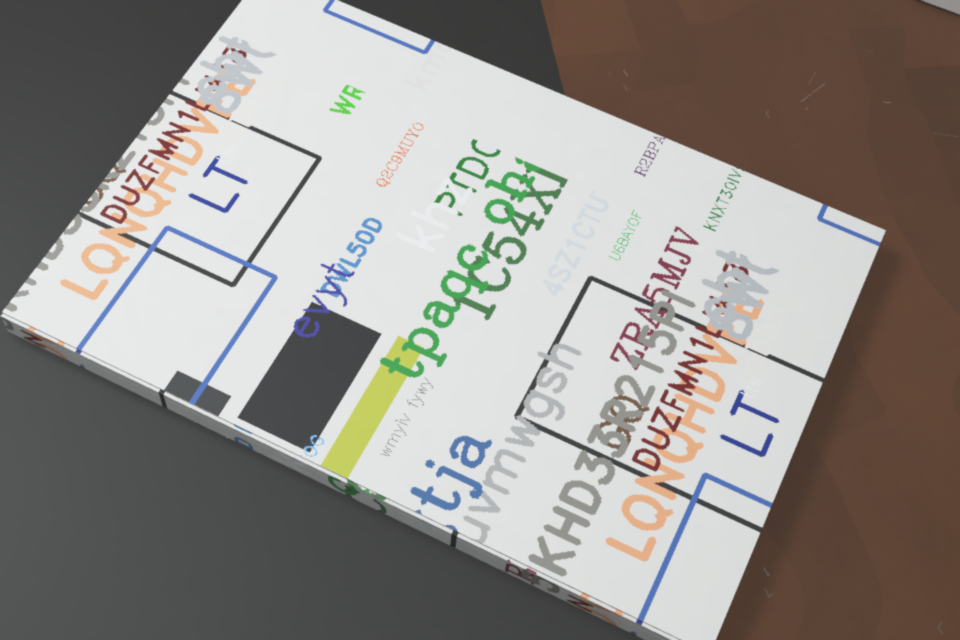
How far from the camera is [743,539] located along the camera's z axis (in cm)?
43.3

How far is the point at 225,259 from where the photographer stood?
470 millimetres

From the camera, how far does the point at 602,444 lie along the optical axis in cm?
44.5

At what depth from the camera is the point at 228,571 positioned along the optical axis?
43.0 cm

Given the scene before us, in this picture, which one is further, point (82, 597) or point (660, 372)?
point (660, 372)

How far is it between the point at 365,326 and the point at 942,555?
0.191 metres

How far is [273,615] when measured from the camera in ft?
1.391

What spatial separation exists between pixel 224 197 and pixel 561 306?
117mm

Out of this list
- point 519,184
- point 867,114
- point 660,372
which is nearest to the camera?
point 660,372

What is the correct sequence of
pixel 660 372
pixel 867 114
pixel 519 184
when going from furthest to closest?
1. pixel 867 114
2. pixel 519 184
3. pixel 660 372

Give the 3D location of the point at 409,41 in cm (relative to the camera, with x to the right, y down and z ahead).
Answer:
(-2.5, -9.9, 51.9)

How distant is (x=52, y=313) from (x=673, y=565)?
0.675 ft

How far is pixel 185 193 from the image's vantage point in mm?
481

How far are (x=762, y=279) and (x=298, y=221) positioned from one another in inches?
6.02

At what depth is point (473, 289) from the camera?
0.470m

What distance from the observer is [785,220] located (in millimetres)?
490

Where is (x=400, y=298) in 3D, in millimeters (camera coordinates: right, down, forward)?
(-25, -7, 466)

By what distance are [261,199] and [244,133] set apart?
0.028m

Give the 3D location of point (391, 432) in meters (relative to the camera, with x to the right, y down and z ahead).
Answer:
(-0.027, 0.034, 0.443)

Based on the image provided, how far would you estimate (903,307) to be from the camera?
19.24 inches

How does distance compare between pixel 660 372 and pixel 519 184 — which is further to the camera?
pixel 519 184

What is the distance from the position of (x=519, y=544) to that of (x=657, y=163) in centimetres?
14.7
